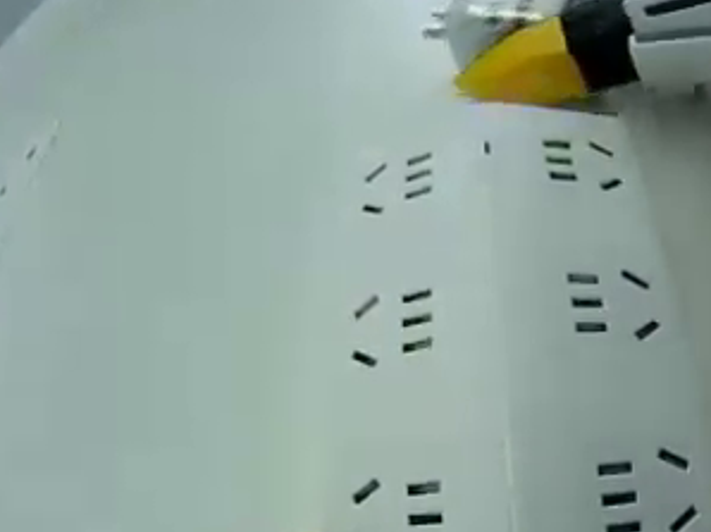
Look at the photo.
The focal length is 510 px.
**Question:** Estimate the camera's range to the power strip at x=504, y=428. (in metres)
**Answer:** 0.09m

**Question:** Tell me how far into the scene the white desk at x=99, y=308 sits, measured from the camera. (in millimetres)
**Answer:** 200mm

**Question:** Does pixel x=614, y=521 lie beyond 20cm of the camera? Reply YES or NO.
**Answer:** NO

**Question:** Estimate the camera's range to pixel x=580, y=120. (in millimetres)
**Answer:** 136mm

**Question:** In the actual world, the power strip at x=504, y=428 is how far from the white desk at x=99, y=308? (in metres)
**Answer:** 0.18m

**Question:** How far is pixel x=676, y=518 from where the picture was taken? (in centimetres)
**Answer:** 8cm

